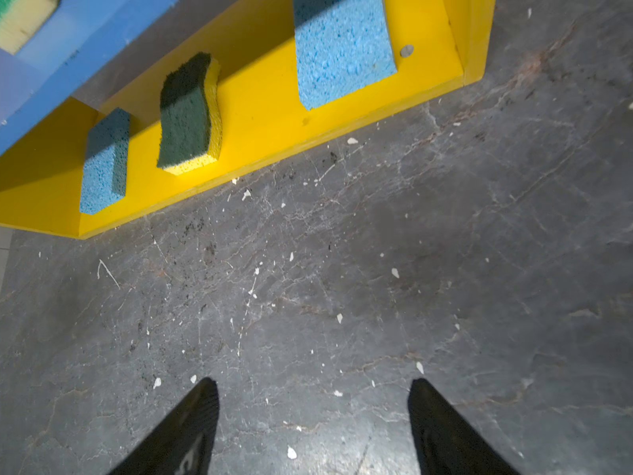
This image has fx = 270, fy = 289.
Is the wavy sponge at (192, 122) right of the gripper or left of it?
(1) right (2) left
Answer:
(2)
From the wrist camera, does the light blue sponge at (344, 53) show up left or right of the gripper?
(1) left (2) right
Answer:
(2)
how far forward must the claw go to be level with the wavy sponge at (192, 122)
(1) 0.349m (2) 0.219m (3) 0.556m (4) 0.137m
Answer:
(2)
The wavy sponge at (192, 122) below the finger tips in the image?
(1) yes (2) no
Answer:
(2)
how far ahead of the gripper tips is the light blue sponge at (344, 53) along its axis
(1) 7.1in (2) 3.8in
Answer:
(1)
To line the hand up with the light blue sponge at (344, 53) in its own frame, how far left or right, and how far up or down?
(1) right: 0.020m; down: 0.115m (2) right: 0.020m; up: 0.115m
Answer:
(2)
